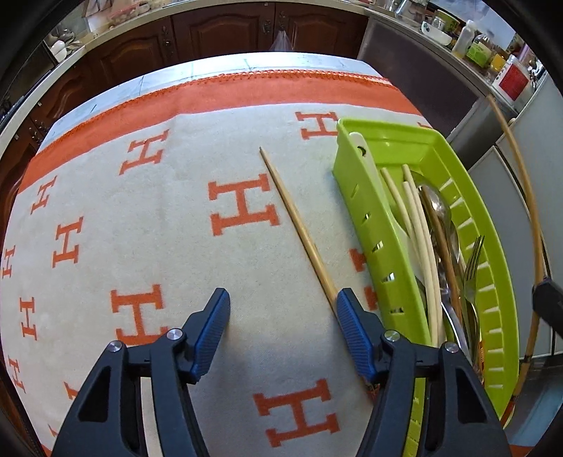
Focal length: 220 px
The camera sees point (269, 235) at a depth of 14.2 cm.
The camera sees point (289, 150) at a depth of 17.2 cm.
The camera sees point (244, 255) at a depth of 13.5 cm.
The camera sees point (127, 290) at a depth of 11.9 cm.
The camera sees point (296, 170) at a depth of 16.4 cm.
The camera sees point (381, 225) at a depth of 11.1 cm.
